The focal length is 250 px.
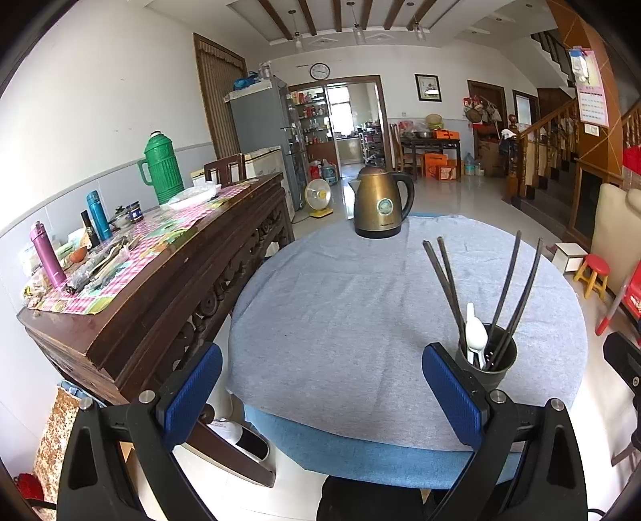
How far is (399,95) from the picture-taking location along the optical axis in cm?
350.6

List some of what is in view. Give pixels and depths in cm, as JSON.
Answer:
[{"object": "brass electric kettle", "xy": [381, 202], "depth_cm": 68.5}, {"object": "green thermos", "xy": [160, 168], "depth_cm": 75.0}, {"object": "dark wooden sideboard", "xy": [168, 281], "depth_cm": 36.0}, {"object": "holder", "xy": [487, 359], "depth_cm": 25.2}]

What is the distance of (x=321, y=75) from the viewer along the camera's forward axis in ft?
11.271

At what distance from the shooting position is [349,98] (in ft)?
12.517

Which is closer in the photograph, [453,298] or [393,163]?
[453,298]

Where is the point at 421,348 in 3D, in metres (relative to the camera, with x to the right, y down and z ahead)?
(0.169, 0.122, 0.372)

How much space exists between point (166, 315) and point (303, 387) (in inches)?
9.93

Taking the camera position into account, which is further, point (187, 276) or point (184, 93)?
point (184, 93)

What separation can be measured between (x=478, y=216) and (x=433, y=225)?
2066 mm

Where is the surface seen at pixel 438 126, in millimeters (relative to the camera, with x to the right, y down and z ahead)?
(2155, -2714, 3519)

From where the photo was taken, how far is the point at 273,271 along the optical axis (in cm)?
67.6

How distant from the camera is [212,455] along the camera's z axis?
381 mm

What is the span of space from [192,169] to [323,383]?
2.163 meters

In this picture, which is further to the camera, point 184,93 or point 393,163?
point 393,163

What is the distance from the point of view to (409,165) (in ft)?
13.212

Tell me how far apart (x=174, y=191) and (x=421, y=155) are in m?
4.204

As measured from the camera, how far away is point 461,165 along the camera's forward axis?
373.4cm

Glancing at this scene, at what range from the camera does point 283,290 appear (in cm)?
58.5
